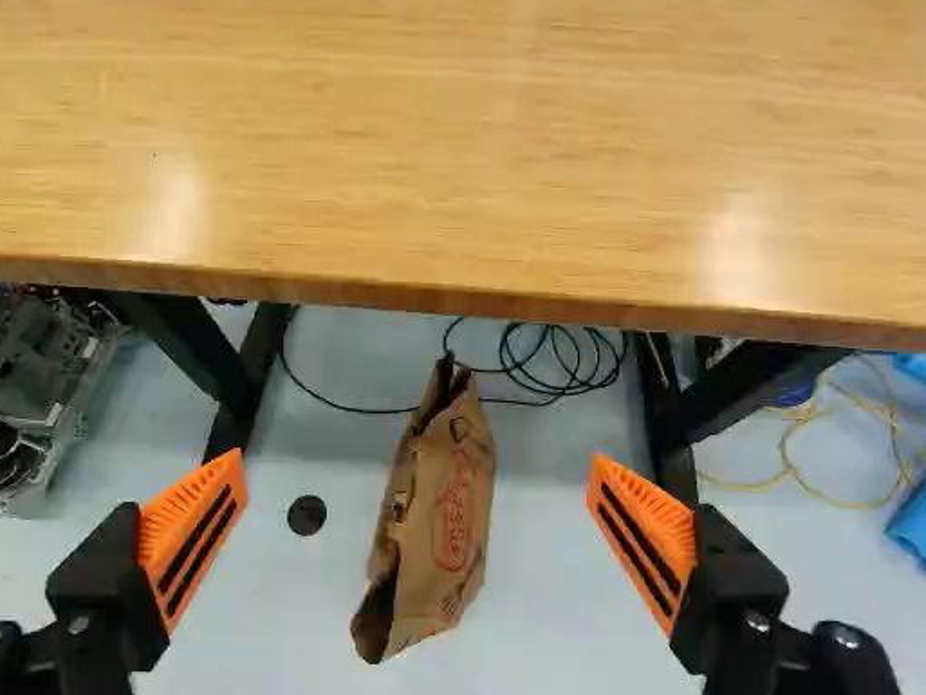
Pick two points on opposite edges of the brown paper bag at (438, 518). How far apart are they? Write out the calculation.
Physical size ≈ 34.9 cm
Edges: (405, 647), (474, 380)
Size in pixels = √((474 − 405)² + (647 − 380)²) = 276 px
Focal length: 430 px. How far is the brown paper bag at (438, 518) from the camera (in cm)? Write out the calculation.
Depth = focal length × physical size ÷ size in pixels = 430 × 34.9 ÷ 276 = 54.4 cm
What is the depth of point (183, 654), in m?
0.713
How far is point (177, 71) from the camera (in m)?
0.276
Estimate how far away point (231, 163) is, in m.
0.233
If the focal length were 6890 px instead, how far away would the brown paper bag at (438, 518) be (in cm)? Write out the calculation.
Depth = focal length × physical size ÷ size in pixels = 6890 × 34.9 ÷ 276 = 871.2 cm
